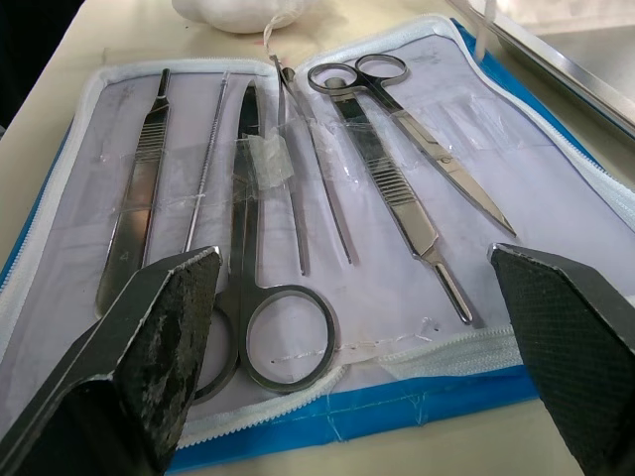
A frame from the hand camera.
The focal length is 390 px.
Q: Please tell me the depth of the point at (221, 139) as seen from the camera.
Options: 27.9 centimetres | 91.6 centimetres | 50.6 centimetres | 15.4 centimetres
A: 15.4 centimetres
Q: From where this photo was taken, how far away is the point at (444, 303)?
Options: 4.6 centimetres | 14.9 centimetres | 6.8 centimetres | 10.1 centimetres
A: 10.1 centimetres
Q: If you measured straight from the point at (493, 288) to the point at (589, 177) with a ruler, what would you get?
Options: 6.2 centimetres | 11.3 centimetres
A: 6.2 centimetres
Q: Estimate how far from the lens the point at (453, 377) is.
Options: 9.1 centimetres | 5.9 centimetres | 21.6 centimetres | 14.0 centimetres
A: 9.1 centimetres
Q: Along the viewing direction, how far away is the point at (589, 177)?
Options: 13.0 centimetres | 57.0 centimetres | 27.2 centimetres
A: 13.0 centimetres
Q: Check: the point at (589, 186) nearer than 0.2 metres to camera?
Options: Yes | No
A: Yes
